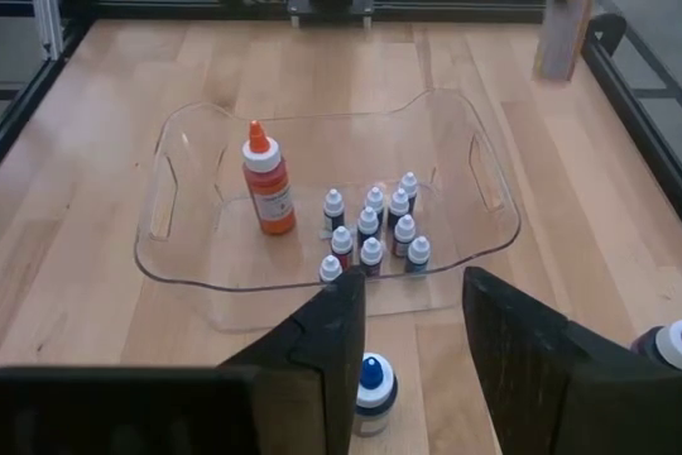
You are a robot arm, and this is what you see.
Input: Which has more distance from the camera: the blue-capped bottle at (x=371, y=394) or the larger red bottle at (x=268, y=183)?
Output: larger red bottle
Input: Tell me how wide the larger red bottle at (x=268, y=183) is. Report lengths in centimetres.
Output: 3.3
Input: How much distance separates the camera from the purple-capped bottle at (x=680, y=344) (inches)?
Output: 10.0
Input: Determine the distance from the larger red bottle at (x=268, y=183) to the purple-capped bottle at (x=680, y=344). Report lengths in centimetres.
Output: 30.7
